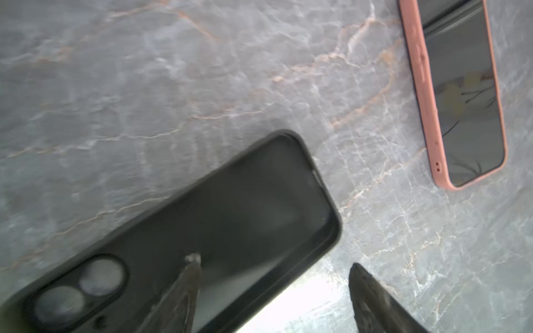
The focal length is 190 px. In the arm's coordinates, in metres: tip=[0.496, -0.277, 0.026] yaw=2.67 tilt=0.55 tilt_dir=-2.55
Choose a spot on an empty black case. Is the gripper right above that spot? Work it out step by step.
Empty black case: at (245, 207)
Going straight down, the gripper lands at: (264, 259)
Offset right in the image: about -0.011 m
Offset up in the image: about 0.029 m
Image right, in the arm's axes = (cos(yaw), sin(yaw)) = (cos(2.67), sin(2.67)) = (-0.891, 0.454)
Image up, in the arm's axes = (-sin(yaw), cos(yaw)) = (-0.454, -0.891)
Move = offset right * image right + offset up * image up = -0.011 * (-0.891, 0.454) + 0.029 * (-0.454, -0.891) = (-0.003, -0.031) m
Goal = tip + move = (0.496, -0.277) + (-0.003, -0.031) = (0.493, -0.308) m
Length of the move = sqrt((-0.003)^2 + (-0.031)^2) = 0.031 m
Lined up (within 0.02 m)? 0.031 >= 0.02, so no
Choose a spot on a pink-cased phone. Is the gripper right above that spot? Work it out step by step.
Pink-cased phone: at (467, 100)
Going straight down, the gripper lands at: (264, 259)
Offset right in the image: about 0.162 m
Offset up in the image: about 0.097 m
Image right, in the arm's axes = (cos(yaw), sin(yaw)) = (cos(2.67), sin(2.67)) = (-0.891, 0.454)
Image up, in the arm's axes = (-sin(yaw), cos(yaw)) = (-0.454, -0.891)
Move = offset right * image right + offset up * image up = 0.162 * (-0.891, 0.454) + 0.097 * (-0.454, -0.891) = (-0.188, -0.013) m
Goal = tip + move = (0.496, -0.277) + (-0.188, -0.013) = (0.308, -0.290) m
Length of the move = sqrt((-0.188)^2 + (-0.013)^2) = 0.188 m
Lined up (within 0.02 m)? 0.188 >= 0.02, so no
